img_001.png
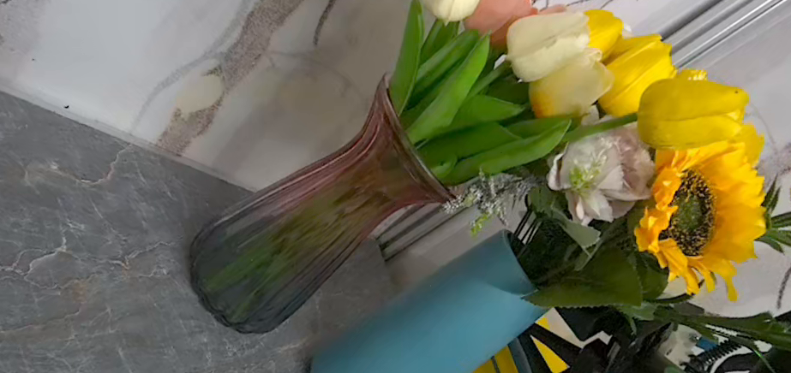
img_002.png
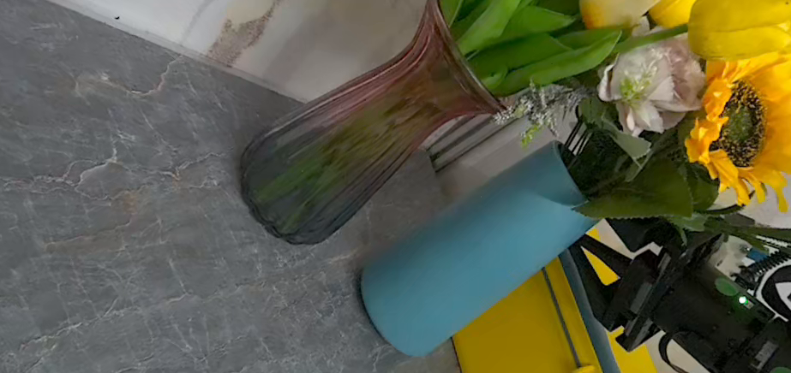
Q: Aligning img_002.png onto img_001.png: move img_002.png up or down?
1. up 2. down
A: 2.
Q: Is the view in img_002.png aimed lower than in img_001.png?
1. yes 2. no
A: 1.
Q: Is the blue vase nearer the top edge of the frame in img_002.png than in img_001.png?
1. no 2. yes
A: 2.
